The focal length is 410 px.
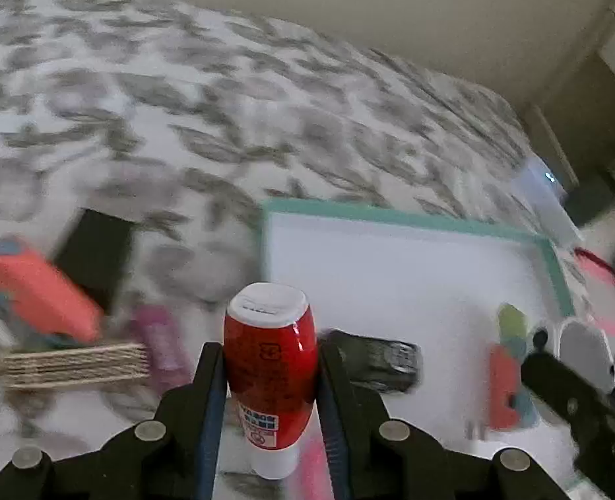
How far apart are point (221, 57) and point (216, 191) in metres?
0.170

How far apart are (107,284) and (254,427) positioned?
4.93 inches

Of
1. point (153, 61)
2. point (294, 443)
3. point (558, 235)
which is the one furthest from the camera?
point (558, 235)

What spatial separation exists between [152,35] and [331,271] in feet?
0.976

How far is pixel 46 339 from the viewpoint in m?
0.181

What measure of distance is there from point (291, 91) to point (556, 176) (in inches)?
17.42

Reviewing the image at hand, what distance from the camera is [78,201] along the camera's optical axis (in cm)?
24.0

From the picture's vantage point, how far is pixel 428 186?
0.368 m

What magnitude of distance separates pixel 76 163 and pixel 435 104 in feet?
1.304

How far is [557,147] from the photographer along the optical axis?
21.29 inches

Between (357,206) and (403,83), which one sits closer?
(357,206)

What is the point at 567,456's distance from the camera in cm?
27.4

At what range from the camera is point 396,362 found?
229 mm

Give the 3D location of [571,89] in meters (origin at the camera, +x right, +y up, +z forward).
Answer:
(0.454, 0.267, 0.541)

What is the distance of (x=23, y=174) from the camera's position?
23.3 centimetres

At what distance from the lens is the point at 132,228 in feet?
0.722

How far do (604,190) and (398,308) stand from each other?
293mm

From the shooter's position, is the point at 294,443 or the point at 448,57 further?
the point at 448,57

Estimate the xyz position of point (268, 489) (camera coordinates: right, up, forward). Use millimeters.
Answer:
(-19, -133, 197)

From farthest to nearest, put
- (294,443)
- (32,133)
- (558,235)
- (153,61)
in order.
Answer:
1. (558,235)
2. (153,61)
3. (32,133)
4. (294,443)

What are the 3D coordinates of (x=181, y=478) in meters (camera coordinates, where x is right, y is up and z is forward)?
(-0.024, -0.045, 0.068)

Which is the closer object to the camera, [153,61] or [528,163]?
[153,61]

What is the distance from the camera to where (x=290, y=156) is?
0.324 metres
